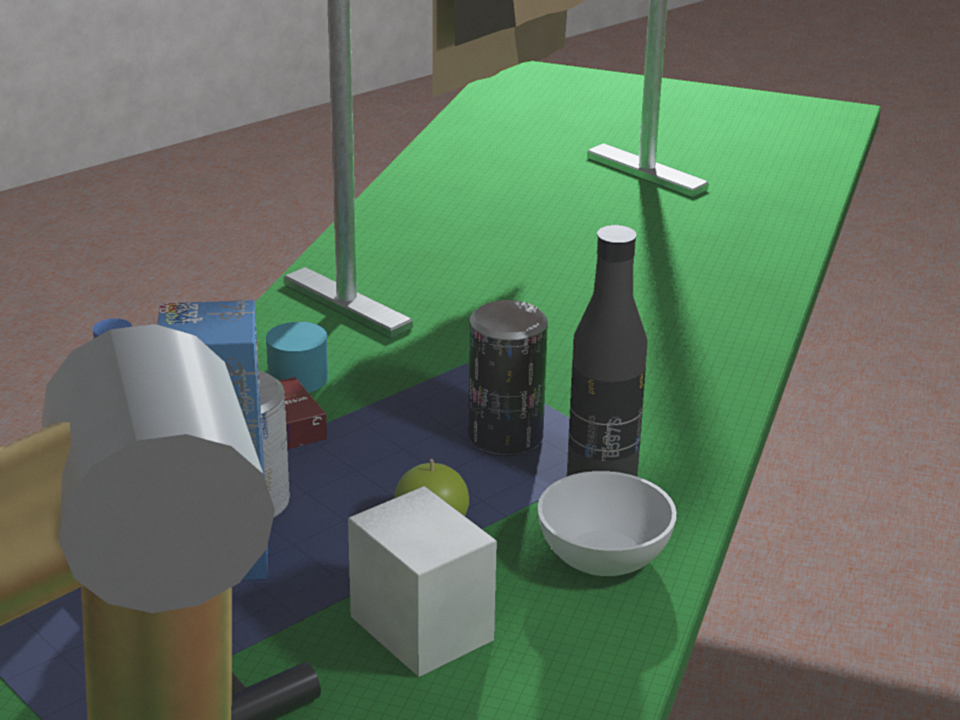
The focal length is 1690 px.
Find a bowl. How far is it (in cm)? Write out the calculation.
Position in the image: (606, 521)
Edges: (540, 523), (674, 523)
Apparent size = 674 - 540 = 134 px
Physical size ≈ 10.8 cm
Depth = focal length * physical size / apparent size = 1690 * 10.8 / 134 = 136.2 cm
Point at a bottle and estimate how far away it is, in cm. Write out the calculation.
Position in the image: (608, 365)
Edges: (603, 470), (616, 226)
Apparent size = sqrt((616 - 603)^2 + (470 - 226)^2) = 244 px
Physical size ≈ 20.6 cm
Depth = focal length * physical size / apparent size = 1690 * 20.6 / 244 = 142.7 cm
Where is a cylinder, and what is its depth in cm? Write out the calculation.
Position in the image: (298, 354)
Edges: (267, 357), (327, 357)
Apparent size = 327 - 267 = 60 px
Physical size ≈ 5.4 cm
Depth = focal length * physical size / apparent size = 1690 * 5.4 / 60 = 152.1 cm
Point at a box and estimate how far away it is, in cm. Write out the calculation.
Position in the image: (422, 579)
Edges: (420, 488), (425, 673)
Apparent size = sqrt((425 - 420)^2 + (673 - 488)^2) = 185 px
Physical size ≈ 13.5 cm
Depth = focal length * physical size / apparent size = 1690 * 13.5 / 185 = 123.3 cm
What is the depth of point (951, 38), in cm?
494.7
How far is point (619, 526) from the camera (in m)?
1.360
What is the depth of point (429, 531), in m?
1.209
